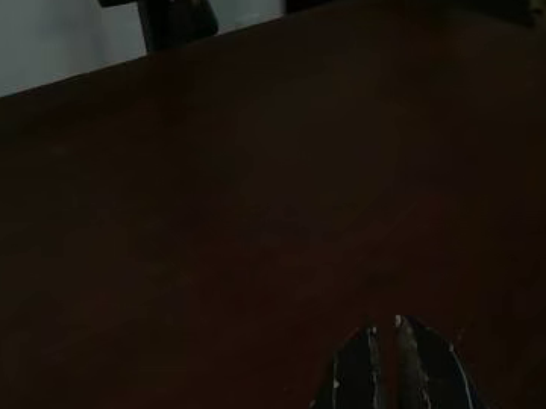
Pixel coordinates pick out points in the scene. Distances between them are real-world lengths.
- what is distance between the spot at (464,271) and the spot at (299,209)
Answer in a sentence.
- The straight-line distance between the spot at (464,271) and the spot at (299,209) is 10 cm.
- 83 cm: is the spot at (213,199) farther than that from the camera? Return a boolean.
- false
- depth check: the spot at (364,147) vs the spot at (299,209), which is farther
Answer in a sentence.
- Between the spot at (364,147) and the spot at (299,209), the greater distance from the camera belongs to the spot at (364,147).
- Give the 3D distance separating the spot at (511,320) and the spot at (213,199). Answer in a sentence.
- A string stretched from the spot at (511,320) to the spot at (213,199) would measure 18 cm.
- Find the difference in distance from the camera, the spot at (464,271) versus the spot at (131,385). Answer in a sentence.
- Relative to the camera, the spot at (464,271) is deeper than the spot at (131,385) by 4 cm.
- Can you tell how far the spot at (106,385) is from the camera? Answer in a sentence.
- From the viewpoint of this photo, the spot at (106,385) is 25 cm away.
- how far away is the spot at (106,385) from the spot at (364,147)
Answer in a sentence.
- The spot at (364,147) and the spot at (106,385) sit about 23 cm from each other.
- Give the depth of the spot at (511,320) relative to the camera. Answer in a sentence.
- The distance from the camera to the spot at (511,320) is 26 cm.
